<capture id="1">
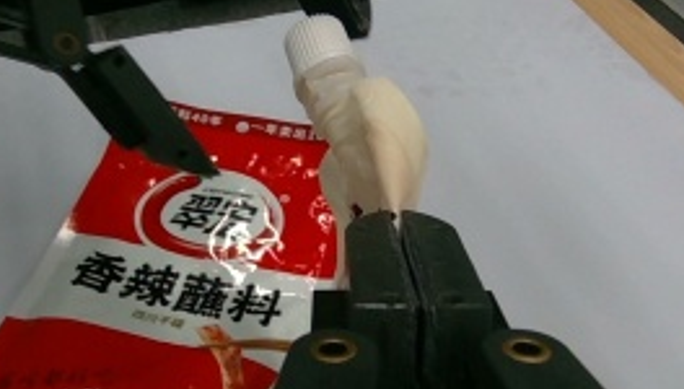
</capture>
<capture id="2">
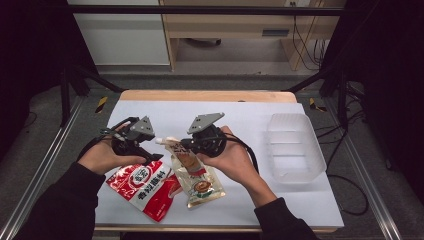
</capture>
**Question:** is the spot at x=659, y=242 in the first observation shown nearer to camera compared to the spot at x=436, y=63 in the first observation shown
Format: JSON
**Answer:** {"estimate": true}

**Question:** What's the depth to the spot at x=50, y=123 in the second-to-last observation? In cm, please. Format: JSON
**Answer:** {"estimate_cm": 37.0}

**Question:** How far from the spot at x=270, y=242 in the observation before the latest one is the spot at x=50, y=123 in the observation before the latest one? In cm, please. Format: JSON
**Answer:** {"estimate_cm": 17.7}

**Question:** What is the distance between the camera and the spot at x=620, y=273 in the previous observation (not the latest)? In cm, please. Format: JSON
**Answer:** {"estimate_cm": 32.3}

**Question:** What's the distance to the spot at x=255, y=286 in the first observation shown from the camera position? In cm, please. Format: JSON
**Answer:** {"estimate_cm": 29.7}

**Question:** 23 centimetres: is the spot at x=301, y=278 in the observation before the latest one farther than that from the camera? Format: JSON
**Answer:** {"estimate": true}

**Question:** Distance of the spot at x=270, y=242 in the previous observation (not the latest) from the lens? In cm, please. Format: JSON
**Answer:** {"estimate_cm": 31.4}

